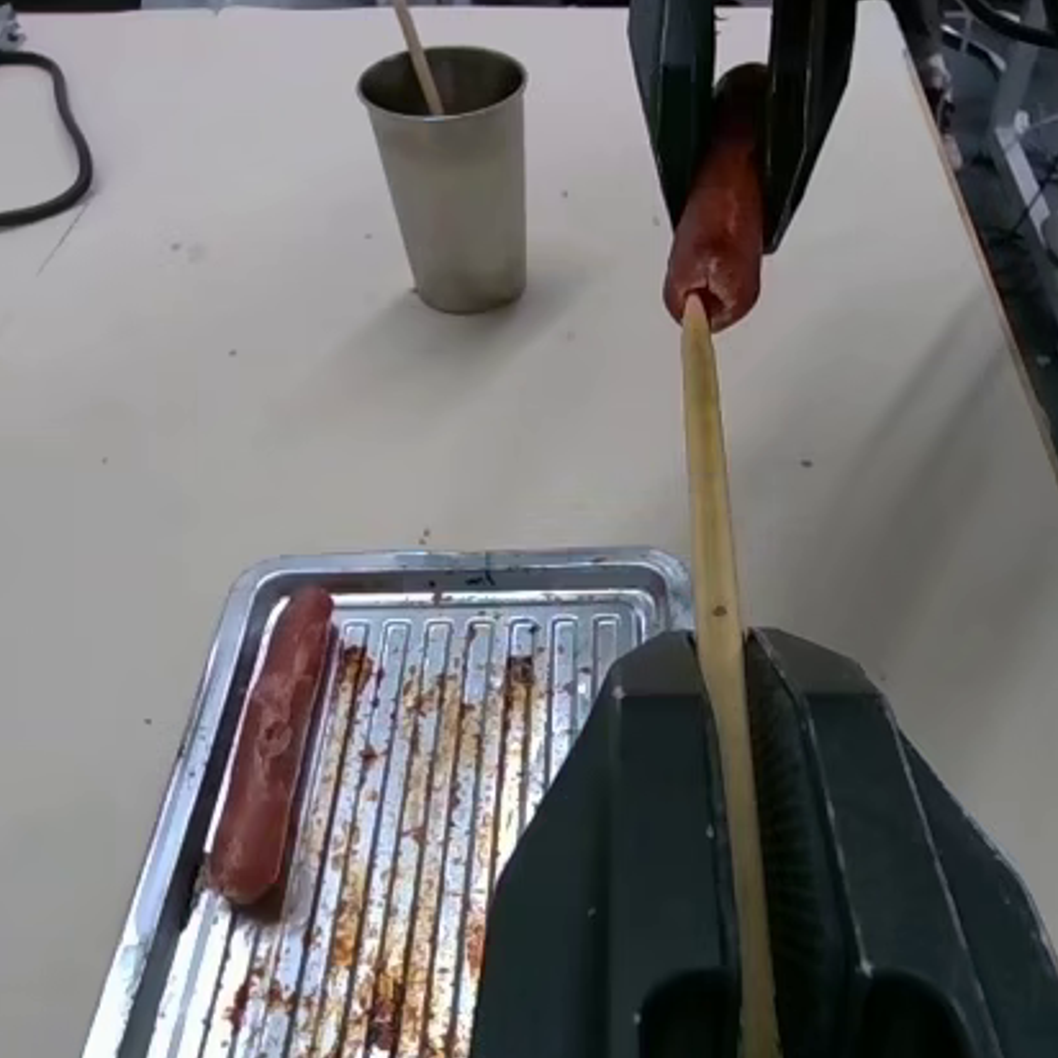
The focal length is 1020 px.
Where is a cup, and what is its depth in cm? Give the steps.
Location: (448, 173)
Opposite edges: (441, 47), (441, 309)
Apparent size = 309 - 47 = 262 px
Physical size ~ 10.4 cm
Depth = focal length * physical size / apparent size = 1020 * 10.4 / 262 = 40.5 cm
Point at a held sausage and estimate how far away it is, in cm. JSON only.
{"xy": [715, 196], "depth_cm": 14.9}
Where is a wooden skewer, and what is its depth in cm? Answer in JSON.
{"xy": [707, 548], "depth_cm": 10.0}
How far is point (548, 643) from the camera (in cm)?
28.7
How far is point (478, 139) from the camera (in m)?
0.375
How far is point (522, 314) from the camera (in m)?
0.407
